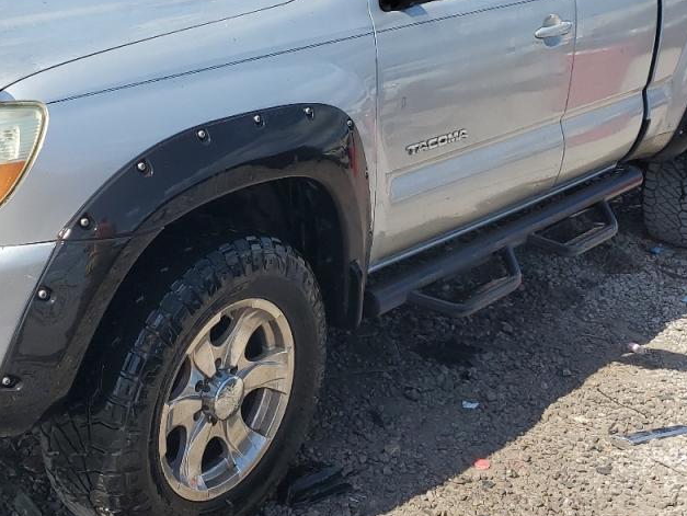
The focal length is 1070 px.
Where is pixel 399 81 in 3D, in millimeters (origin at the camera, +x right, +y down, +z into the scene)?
(155, -495, 3005)

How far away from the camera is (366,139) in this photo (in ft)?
9.53

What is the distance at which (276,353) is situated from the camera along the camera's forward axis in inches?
111

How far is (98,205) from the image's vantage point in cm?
218

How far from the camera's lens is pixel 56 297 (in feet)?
7.09

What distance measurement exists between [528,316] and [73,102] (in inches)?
110

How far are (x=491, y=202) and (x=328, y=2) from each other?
112 centimetres

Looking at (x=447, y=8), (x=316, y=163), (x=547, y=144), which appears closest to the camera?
(x=316, y=163)

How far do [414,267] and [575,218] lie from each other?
186 centimetres

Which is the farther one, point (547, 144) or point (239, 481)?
point (547, 144)

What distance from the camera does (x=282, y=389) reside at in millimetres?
2885

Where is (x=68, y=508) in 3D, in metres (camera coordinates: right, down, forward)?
(-0.70, 0.64, 2.71)

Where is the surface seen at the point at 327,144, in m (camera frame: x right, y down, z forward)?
(-0.04, -0.29, 2.71)

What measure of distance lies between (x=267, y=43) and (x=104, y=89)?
1.74 feet

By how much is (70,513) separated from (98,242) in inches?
39.8

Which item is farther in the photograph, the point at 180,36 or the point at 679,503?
the point at 679,503

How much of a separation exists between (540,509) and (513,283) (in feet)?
2.90

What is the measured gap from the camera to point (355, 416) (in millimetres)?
3592

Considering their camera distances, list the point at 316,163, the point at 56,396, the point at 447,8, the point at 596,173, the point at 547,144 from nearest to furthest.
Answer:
the point at 56,396
the point at 316,163
the point at 447,8
the point at 547,144
the point at 596,173

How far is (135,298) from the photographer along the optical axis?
7.93 ft

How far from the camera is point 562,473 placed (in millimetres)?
3450

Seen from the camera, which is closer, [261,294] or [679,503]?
[261,294]

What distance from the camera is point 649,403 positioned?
3.97 metres
